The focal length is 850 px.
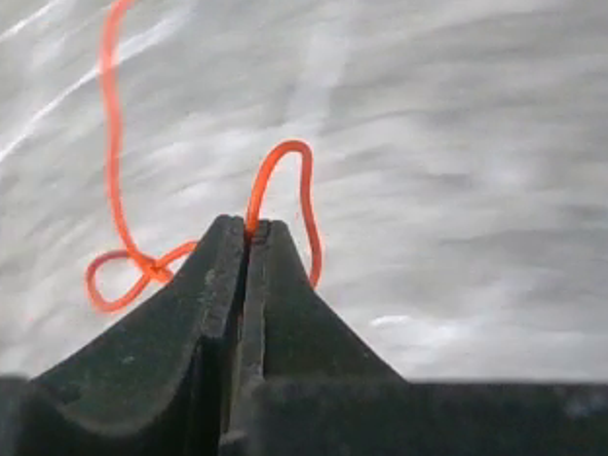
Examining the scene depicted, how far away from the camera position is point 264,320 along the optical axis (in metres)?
0.10

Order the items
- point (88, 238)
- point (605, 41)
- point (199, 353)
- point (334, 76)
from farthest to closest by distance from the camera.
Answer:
point (88, 238), point (334, 76), point (605, 41), point (199, 353)

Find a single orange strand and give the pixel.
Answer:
(114, 125)

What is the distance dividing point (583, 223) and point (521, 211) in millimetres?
19

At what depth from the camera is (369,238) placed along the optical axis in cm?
27.7

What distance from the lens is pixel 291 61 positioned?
0.29m

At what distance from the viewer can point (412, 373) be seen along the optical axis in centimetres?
27.3

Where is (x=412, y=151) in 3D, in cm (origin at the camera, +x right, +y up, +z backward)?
(3.5, 2.5, -27.4)

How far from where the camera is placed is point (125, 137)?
11.90 inches

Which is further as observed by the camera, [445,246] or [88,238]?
[88,238]

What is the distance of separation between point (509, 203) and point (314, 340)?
0.610ft

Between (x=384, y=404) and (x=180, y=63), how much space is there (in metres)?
0.28

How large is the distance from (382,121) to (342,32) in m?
0.03

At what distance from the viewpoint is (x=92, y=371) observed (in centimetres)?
8.2

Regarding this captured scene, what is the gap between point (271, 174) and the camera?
0.938 ft

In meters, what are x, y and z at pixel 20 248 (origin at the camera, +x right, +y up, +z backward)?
(-0.105, -0.007, -0.313)

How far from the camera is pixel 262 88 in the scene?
0.29 metres

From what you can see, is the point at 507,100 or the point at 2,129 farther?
the point at 2,129
